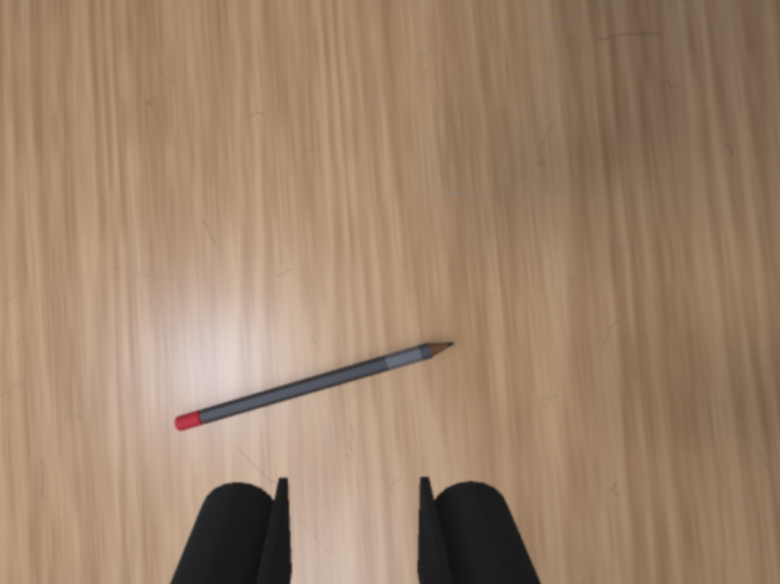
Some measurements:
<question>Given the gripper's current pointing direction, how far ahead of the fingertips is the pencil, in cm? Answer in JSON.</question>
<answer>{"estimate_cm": 15.1}</answer>
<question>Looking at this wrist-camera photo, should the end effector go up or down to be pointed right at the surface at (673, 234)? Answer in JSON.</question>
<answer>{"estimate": "up"}</answer>
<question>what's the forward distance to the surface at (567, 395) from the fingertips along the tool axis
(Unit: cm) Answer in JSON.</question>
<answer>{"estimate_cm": 14.1}</answer>
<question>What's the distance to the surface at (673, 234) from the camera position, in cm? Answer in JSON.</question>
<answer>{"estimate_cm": 23.8}</answer>
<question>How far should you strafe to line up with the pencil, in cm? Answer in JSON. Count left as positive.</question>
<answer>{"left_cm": 1.8}</answer>
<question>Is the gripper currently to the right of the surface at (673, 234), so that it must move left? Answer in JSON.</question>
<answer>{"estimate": false}</answer>
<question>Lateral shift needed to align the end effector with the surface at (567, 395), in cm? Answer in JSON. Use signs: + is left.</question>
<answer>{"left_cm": -9.1}</answer>
